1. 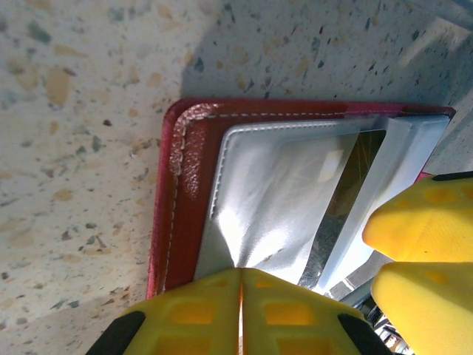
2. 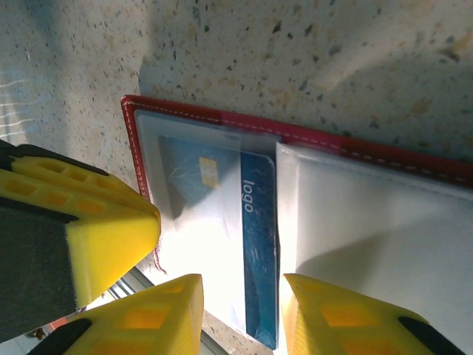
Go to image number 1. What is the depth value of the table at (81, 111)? 4.7 centimeters
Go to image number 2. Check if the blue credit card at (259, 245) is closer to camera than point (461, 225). nope
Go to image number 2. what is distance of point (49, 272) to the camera 9.6 centimeters
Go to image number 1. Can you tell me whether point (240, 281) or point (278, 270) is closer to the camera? point (240, 281)
